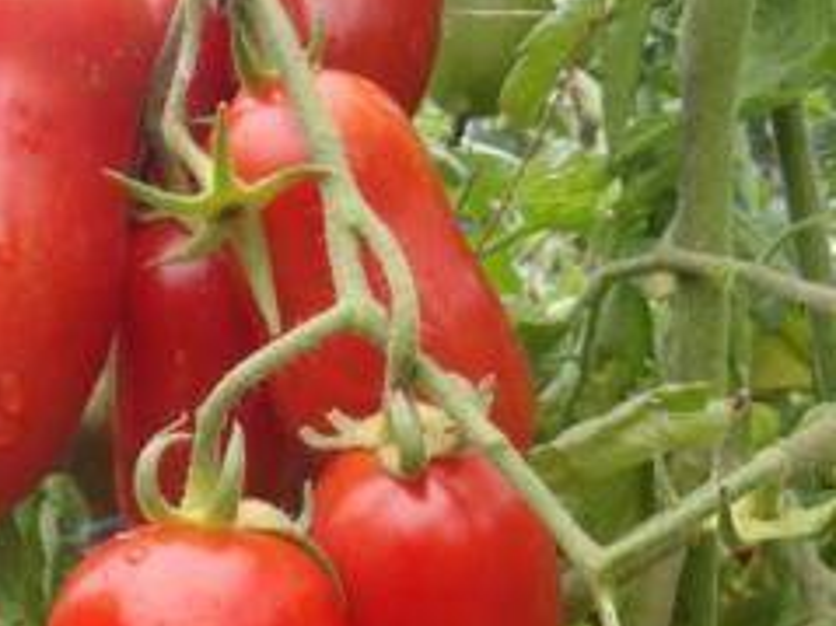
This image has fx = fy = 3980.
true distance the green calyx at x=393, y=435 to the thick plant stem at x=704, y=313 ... 16.3 centimetres
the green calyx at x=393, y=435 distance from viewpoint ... 62.8 centimetres
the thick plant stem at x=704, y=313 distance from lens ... 77.5 centimetres
